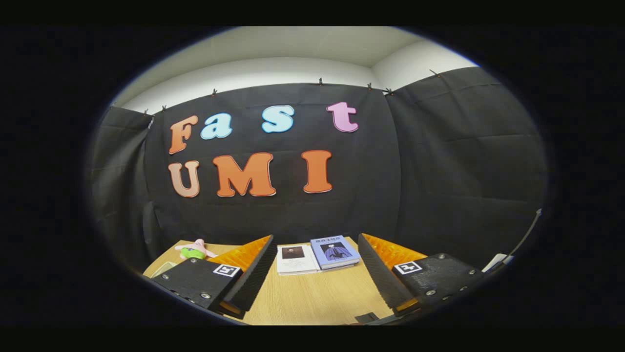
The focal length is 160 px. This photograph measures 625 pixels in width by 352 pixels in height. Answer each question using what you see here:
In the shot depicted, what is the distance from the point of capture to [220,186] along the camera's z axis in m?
0.839

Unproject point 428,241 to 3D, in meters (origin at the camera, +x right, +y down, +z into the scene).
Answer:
(0.726, 0.440, 0.791)

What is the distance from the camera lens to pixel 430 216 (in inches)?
31.42

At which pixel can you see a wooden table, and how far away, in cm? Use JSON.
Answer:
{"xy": [313, 298], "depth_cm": 40.7}

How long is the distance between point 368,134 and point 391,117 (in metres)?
0.287

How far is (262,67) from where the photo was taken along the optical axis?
3.380 ft

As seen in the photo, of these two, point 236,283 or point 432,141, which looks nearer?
point 236,283

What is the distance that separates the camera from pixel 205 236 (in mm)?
826

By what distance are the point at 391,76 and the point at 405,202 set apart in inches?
50.14

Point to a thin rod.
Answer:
(503,259)

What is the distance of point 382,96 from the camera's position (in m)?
0.998

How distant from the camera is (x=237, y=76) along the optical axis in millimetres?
991

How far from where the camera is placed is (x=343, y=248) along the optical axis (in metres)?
0.705

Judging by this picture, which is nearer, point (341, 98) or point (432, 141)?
point (432, 141)

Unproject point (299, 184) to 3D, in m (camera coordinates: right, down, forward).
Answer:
(-0.104, 0.011, 0.914)

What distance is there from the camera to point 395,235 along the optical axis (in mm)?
1049

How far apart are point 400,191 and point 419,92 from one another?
819 millimetres

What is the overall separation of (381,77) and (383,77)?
3.7 centimetres

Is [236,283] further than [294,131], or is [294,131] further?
[294,131]
